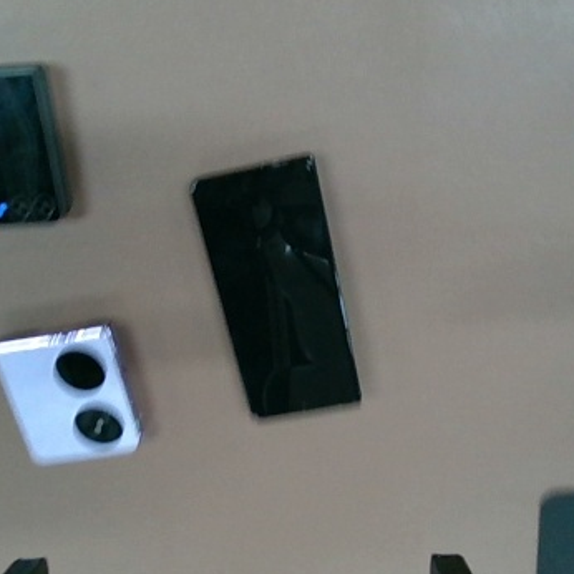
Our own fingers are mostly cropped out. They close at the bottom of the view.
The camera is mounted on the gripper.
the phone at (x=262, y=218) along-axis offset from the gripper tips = 8.4 in.
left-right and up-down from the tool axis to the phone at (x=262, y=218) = 0.1 in to the left and 4.1 in up.
